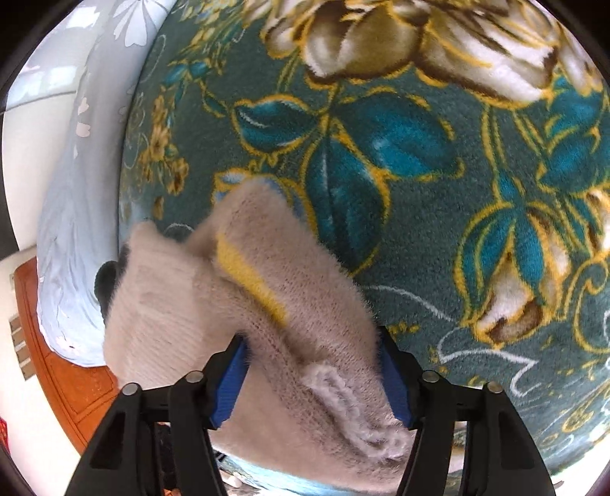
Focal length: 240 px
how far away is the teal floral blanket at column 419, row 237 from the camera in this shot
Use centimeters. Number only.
9.2
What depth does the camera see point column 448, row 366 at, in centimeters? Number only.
9.8
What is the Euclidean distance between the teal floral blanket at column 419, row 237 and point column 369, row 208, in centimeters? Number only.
2.6
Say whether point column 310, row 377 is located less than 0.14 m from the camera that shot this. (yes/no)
Yes.
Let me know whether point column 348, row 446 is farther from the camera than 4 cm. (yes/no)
Yes.
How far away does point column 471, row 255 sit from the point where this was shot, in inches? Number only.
3.2
